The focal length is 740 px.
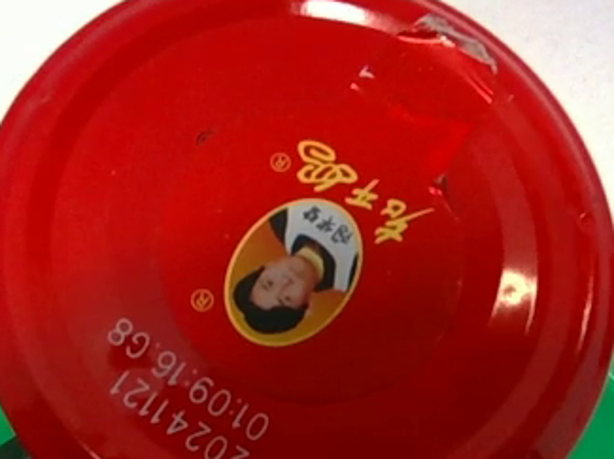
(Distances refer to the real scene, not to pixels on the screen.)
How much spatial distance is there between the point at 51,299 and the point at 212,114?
2.3 cm

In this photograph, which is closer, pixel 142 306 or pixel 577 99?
pixel 142 306

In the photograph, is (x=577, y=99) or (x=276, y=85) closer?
(x=276, y=85)

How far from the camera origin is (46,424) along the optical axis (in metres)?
0.062

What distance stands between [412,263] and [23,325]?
1.41 inches

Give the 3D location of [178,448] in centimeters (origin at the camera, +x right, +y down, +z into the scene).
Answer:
(-1.1, 1.9, 6.2)

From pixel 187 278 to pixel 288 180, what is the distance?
13mm

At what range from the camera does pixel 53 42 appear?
22.4 centimetres

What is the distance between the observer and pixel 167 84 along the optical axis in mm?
73

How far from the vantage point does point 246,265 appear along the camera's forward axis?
0.068 m

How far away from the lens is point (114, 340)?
0.213 ft

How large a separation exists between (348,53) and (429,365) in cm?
3.1

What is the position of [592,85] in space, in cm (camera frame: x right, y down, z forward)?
(9.4, -4.7, 25.2)

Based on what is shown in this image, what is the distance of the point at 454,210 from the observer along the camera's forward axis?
0.232 ft

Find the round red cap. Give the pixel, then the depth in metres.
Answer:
[293,267], 0.068 metres

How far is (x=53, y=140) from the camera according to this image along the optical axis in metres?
0.071

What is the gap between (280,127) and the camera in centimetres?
7.2
